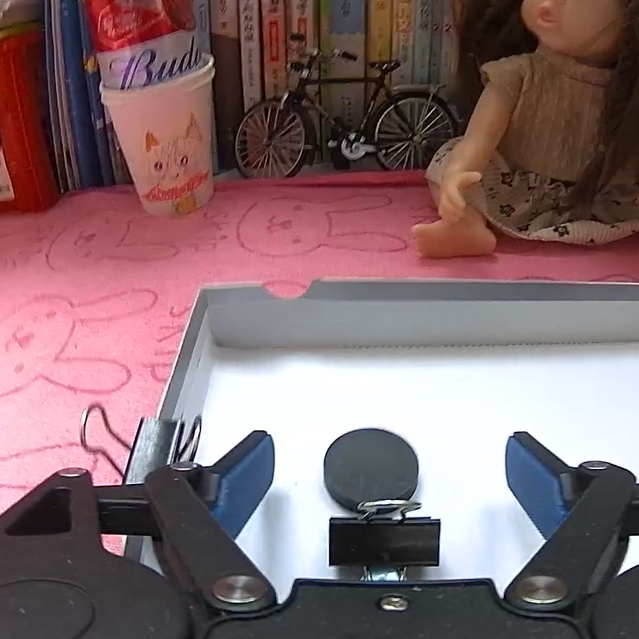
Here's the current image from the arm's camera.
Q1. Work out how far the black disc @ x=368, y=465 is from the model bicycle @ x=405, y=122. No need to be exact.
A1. 281mm

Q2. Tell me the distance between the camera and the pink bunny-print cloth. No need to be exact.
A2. 233mm

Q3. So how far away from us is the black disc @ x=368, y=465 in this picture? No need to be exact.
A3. 173mm

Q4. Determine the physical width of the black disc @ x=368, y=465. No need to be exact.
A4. 33mm

